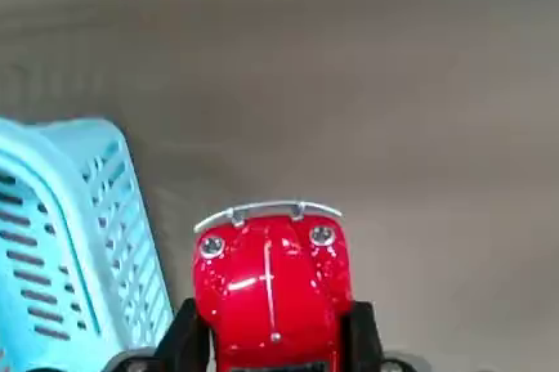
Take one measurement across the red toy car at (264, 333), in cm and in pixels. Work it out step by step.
Actual size ≈ 3.4 cm
Edge pixels: (213, 333), (341, 333)
Size in the image = 341 − 213 = 128 px
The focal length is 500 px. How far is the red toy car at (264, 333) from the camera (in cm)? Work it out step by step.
Depth = focal length × actual size / size in the image = 500 × 3.4 / 128 = 13.3 cm
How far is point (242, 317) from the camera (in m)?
0.13
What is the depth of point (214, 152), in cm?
45.7
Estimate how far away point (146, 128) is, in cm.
44.9
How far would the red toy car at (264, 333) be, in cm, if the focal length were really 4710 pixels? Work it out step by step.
Depth = focal length × actual size / size in the image = 4710 × 3.4 / 128 = 125.1 cm
